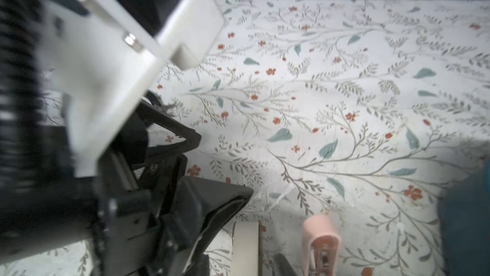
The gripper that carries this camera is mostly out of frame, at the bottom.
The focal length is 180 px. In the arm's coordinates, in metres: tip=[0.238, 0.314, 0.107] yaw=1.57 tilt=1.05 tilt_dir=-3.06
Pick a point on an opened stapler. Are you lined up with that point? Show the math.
Opened stapler: pixel (321, 241)
Spot straight below the gripper: (252, 273)
Offset right in the picture: about 0.050 m
Offset up in the picture: about 0.013 m
Picture right, in the arm's axes = (cos(yaw), sin(yaw)) = (cos(1.57), sin(1.57)) = (0.001, 1.000)
Picture up, in the arm's axes = (-sin(yaw), cos(yaw)) = (-1.000, 0.001)
Move = offset right * picture right + offset up * picture up = 0.050 * (0.001, 1.000) + 0.013 * (-1.000, 0.001) = (-0.013, 0.050) m
New position = tip + move = (0.238, 0.314) + (-0.013, 0.050) = (0.225, 0.364) m
Distance to move = sqrt((-0.013)^2 + 0.050^2) = 0.052 m
Lined up (within 0.02 m)? 0.052 >= 0.02, so no
